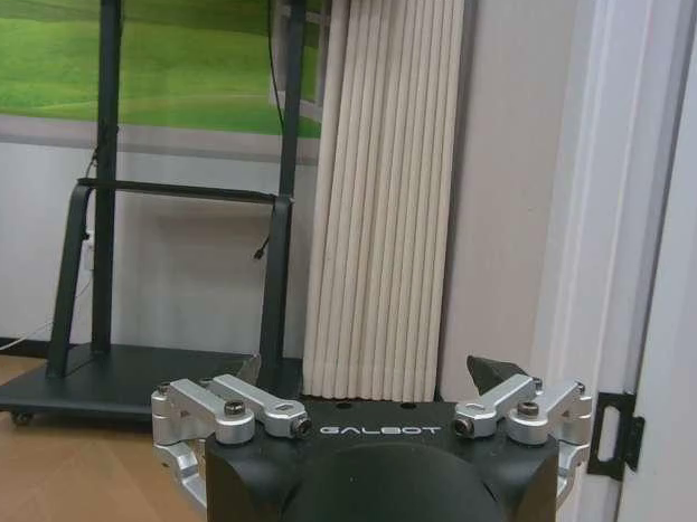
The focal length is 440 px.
Looking at this photo, what's the depth of the point at (219, 50)? [feet] Number only. -> 4.4
Looking at this photo, what's the depth of the point at (305, 62)? [feet] Number only. -> 4.4
Looking at this photo, what's the depth of the point at (297, 241)? [feet] Number only. -> 4.5
Looking at this photo, what's the depth of the point at (303, 354)? [feet] Number only. -> 4.2
